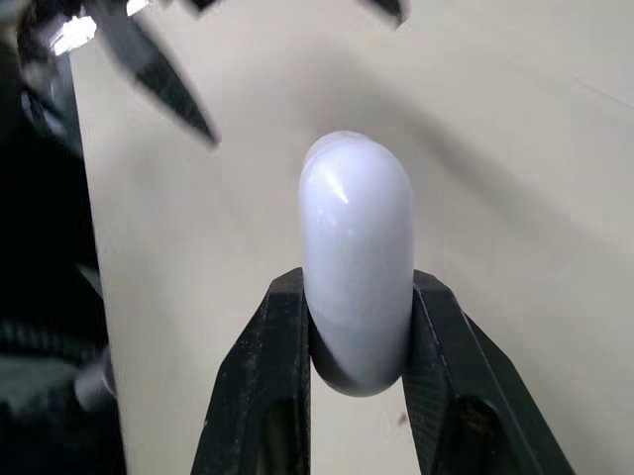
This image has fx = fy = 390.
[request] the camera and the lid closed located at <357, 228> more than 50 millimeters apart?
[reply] yep
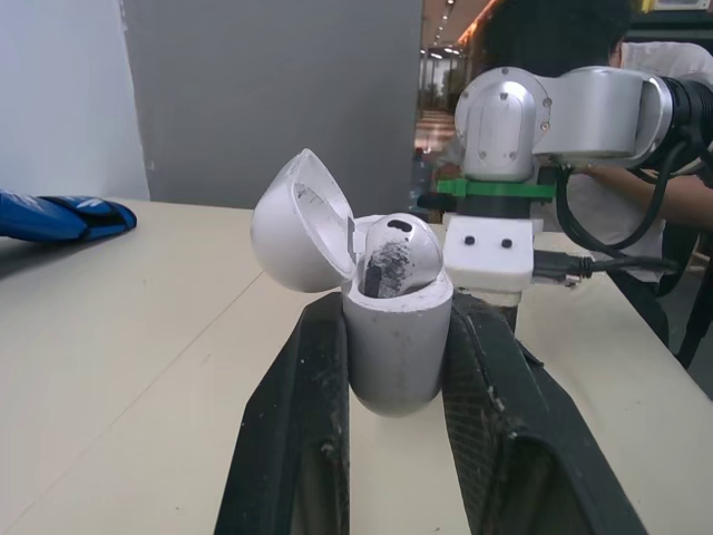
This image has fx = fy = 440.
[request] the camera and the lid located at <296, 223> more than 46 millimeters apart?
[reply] yep
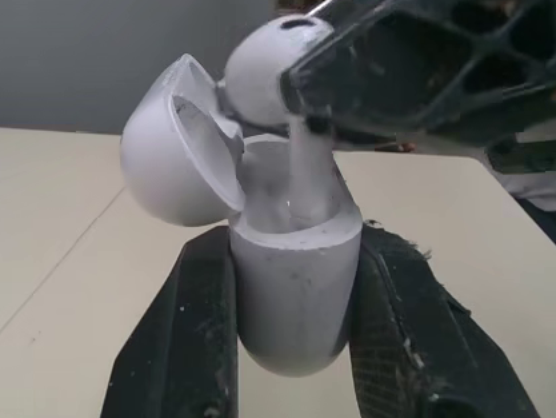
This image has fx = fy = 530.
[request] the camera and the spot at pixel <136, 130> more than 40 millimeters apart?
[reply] yep
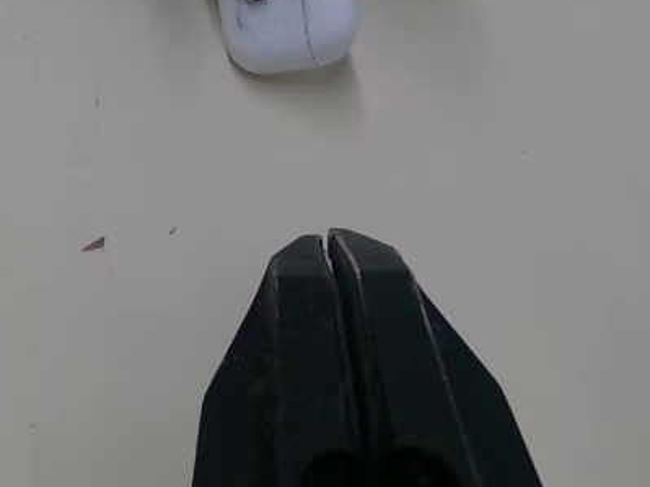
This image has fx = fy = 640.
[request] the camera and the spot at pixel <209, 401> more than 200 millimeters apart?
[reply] nope
